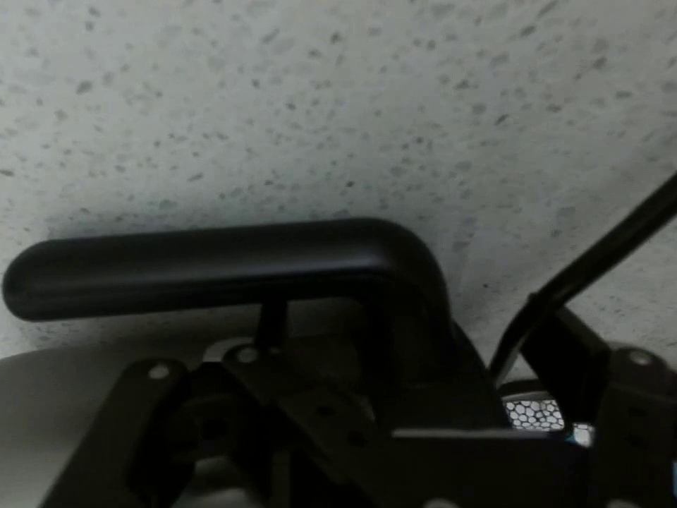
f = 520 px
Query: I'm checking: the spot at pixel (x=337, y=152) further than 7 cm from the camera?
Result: Yes
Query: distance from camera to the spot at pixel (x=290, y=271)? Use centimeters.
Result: 13.0 cm
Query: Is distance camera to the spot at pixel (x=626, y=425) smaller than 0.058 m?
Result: No
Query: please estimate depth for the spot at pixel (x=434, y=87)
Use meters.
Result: 0.114 m
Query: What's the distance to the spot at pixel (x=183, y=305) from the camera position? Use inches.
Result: 5.2 in
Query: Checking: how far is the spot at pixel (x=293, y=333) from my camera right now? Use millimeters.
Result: 193 mm
